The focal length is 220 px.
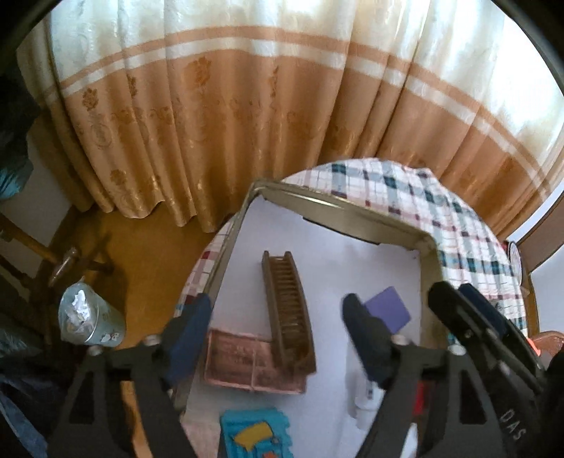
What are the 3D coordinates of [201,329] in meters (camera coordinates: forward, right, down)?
(0.090, -0.035, 0.041)

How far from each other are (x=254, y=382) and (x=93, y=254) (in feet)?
3.522

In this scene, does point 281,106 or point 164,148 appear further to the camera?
point 164,148

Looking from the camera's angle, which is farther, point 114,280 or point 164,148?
point 114,280

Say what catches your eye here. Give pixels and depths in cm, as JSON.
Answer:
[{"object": "brown wooden floor", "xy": [148, 247], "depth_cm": 81.5}]

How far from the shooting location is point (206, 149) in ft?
1.812

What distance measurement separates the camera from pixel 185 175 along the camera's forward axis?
0.657 m

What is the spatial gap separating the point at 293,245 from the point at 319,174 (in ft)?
0.403

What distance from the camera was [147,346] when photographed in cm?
6.6

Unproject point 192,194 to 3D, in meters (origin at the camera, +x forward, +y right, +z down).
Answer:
(0.681, -0.282, -0.157)

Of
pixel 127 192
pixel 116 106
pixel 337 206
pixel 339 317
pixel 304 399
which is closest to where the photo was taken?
pixel 304 399

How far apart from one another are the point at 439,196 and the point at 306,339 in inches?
12.82

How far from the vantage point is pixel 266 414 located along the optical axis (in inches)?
4.06

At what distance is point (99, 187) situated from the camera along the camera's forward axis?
701mm

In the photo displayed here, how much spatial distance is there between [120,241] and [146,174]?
1.133 ft

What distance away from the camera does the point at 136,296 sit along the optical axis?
71.3 centimetres

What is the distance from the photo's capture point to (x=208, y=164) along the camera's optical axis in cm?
60.1

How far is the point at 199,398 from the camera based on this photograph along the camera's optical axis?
121mm
